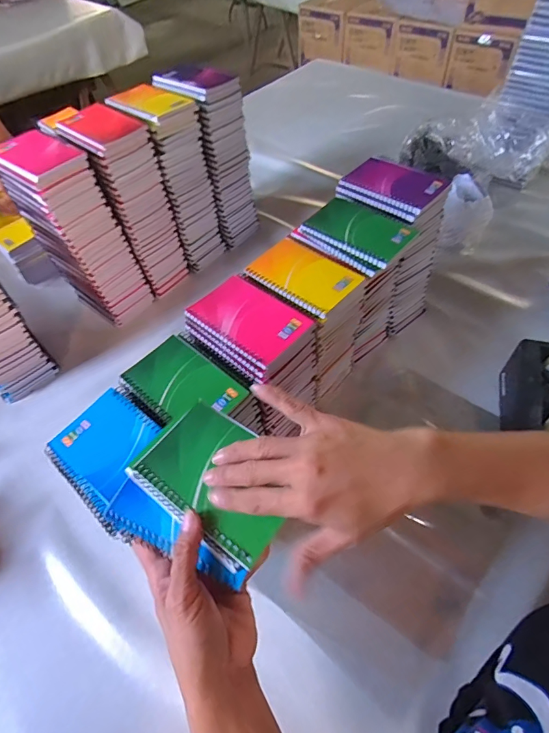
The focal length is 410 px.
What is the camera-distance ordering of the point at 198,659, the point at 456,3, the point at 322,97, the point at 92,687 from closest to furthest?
the point at 198,659, the point at 92,687, the point at 322,97, the point at 456,3

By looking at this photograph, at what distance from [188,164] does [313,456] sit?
607 millimetres

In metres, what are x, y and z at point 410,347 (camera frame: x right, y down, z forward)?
(0.229, -0.031, 0.680)

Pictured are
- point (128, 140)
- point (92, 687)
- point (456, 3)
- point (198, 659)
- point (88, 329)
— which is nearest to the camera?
point (198, 659)

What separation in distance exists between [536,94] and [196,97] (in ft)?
2.02

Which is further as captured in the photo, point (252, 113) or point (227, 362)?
point (252, 113)

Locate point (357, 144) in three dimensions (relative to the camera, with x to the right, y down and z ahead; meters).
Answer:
(0.275, -0.738, 1.345)

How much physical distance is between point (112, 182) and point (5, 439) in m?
0.43

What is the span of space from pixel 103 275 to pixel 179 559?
1.775 feet

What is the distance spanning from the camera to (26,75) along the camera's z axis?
1830mm

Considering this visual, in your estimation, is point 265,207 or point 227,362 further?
point 265,207

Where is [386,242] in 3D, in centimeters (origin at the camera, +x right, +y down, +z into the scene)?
(14.0, -15.5, 50.5)

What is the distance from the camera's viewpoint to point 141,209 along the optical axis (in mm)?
668

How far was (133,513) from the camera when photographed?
330 mm

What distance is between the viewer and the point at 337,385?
0.63 m

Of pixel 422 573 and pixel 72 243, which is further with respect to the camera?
pixel 72 243

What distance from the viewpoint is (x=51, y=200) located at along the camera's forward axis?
560 millimetres

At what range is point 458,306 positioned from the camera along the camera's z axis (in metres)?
0.72

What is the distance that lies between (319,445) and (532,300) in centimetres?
63.1

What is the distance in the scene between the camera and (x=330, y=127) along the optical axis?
1.38 meters

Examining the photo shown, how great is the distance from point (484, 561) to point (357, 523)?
332 mm

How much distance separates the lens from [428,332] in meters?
0.70

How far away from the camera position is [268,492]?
0.920ft
